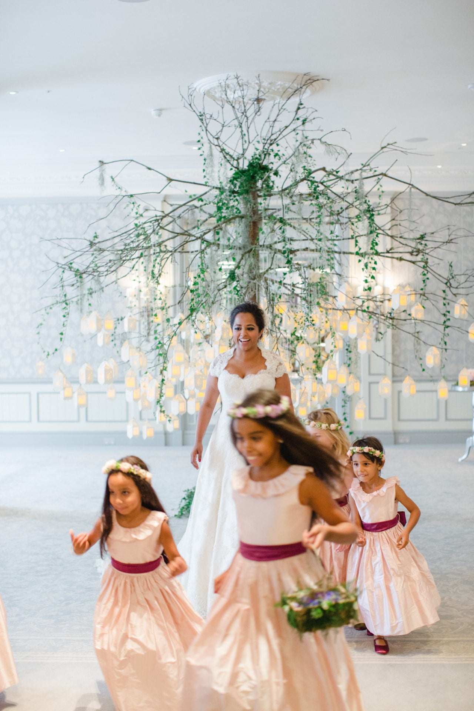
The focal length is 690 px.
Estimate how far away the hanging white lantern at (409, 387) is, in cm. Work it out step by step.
Opposite edges: (408, 374), (408, 396)
True size ≈ 14.4 cm
Size in pixels = 396 − 374 = 22 px
Distance from the camera = focal length × true size ÷ size in pixels = 690 × 14.4 ÷ 22 = 451.6 cm
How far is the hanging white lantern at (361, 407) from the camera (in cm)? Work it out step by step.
Opposite edges: (360, 398), (360, 419)
True size ≈ 14.6 cm
Size in pixels = 419 − 398 = 21 px
Distance from the camera = focal length × true size ÷ size in pixels = 690 × 14.6 ÷ 21 = 479.7 cm
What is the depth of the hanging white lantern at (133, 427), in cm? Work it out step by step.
Opposite edges: (132, 418), (132, 438)
True size ≈ 13.8 cm
Size in pixels = 438 − 418 = 20 px
Distance from the camera = focal length × true size ÷ size in pixels = 690 × 13.8 ÷ 20 = 476.1 cm
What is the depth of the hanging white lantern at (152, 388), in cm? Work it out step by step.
Opposite edges: (153, 378), (150, 402)
True size ≈ 15.9 cm
Size in pixels = √((153 − 150)² + (402 − 378)²) = 24 px
Distance from the camera = focal length × true size ÷ size in pixels = 690 × 15.9 ÷ 24 = 457.1 cm
